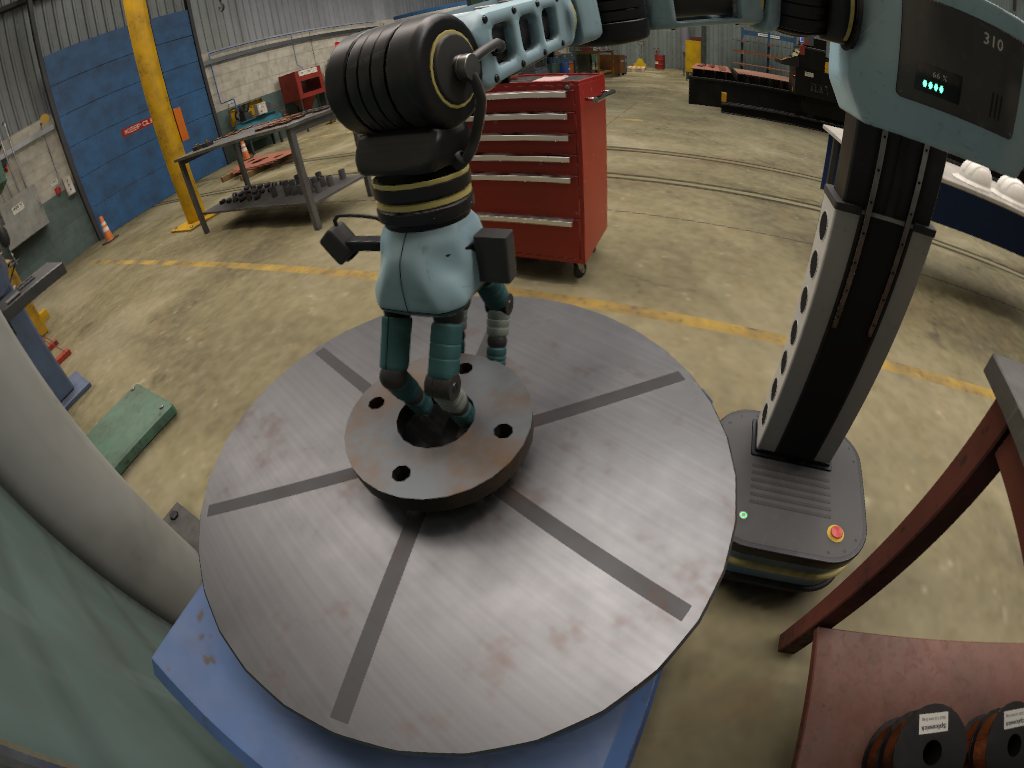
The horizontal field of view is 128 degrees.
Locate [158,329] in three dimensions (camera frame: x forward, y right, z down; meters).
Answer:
(2.428, -2.376, -0.366)

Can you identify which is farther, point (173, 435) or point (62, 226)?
point (62, 226)

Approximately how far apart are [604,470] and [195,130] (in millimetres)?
10281

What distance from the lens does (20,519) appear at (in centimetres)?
49.5

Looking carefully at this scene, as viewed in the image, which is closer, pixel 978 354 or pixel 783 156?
pixel 978 354

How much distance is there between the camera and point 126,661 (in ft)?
1.427

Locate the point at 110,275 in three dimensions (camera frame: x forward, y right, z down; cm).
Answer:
(368.3, -455.2, -123.0)

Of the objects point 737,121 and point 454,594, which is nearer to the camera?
point 454,594

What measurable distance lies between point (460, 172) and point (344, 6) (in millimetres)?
14301

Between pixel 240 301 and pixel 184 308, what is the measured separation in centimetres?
57.2

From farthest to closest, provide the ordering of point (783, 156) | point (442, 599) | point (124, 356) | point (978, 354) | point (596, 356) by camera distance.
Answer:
1. point (783, 156)
2. point (124, 356)
3. point (978, 354)
4. point (596, 356)
5. point (442, 599)

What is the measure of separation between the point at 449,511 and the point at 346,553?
0.077 meters

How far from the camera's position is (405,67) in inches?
6.83

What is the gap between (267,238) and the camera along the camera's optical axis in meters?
3.304

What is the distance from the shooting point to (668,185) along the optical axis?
3229 mm

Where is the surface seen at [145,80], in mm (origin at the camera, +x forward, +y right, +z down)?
(3006, -3930, -3254)

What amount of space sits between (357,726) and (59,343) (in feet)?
15.416

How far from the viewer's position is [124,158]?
541.2 cm

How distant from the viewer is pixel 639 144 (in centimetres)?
430.7

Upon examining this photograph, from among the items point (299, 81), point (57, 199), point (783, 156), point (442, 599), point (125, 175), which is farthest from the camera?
point (299, 81)

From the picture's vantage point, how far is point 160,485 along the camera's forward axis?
4.724 ft

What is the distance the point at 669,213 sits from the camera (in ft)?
9.158

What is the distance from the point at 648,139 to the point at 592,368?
5136 mm
